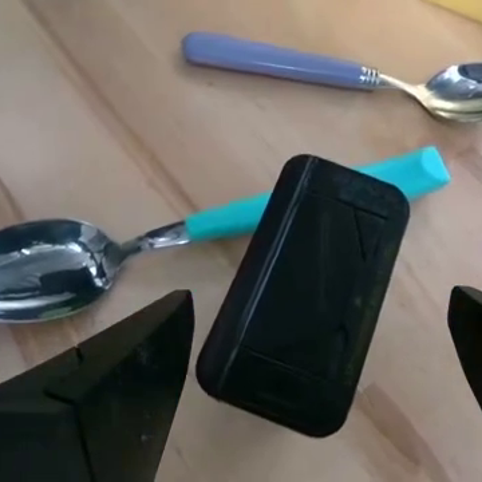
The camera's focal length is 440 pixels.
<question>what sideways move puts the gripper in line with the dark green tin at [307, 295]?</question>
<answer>0.3 inches left.</answer>
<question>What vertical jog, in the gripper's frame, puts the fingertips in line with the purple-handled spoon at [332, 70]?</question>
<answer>2.3 inches up.</answer>
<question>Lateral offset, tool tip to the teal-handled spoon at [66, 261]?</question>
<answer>3.6 inches left.</answer>
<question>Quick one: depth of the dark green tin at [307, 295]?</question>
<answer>Approximately 3.8 inches.</answer>
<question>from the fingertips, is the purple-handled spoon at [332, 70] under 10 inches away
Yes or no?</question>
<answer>Yes.</answer>
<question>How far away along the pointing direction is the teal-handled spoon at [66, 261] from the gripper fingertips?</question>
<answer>Approximately 1.9 inches.</answer>
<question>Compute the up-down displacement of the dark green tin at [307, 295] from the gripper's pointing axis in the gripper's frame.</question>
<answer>0.4 inches up.</answer>
